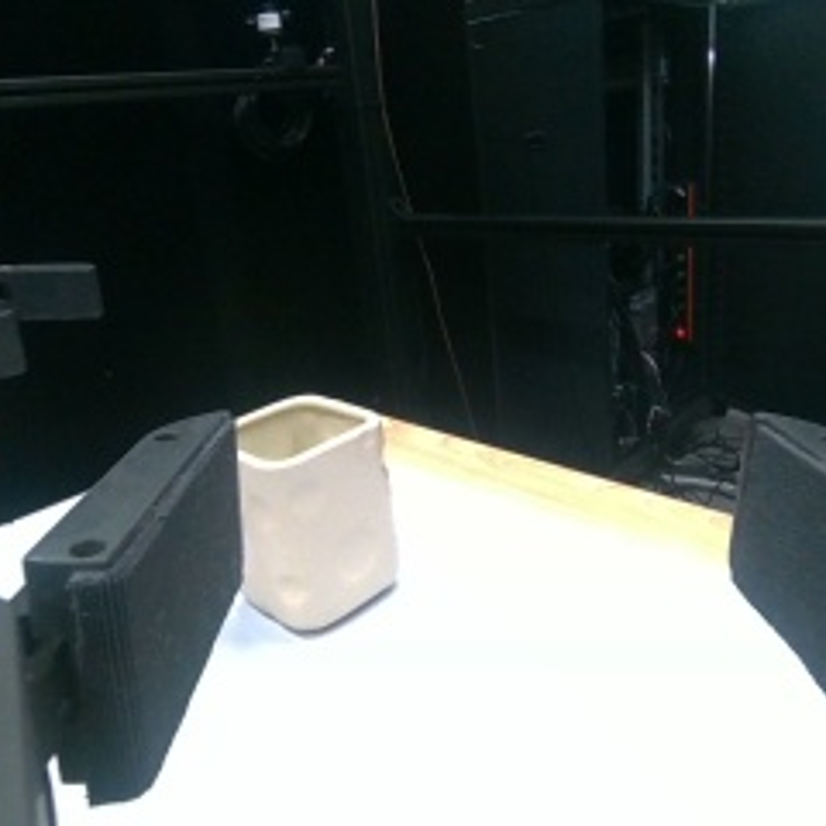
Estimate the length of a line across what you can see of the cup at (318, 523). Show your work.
Actual size ~ 13.7 cm
Endpoints: (314, 396), (322, 627)
Size in pixels = sqrt((322 - 314)**2 + (627 - 396)**2) = 231 px
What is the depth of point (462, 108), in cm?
145.4
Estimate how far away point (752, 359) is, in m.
2.033
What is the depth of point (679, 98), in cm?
202.1
